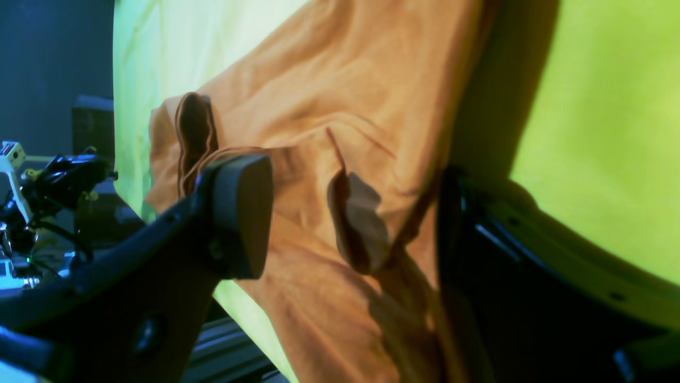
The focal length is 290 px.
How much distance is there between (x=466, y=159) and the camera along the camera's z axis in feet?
0.300

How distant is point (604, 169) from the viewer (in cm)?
7.5

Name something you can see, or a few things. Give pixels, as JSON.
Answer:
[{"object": "T-shirt", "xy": [340, 107]}]

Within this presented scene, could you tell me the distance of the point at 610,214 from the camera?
75 millimetres
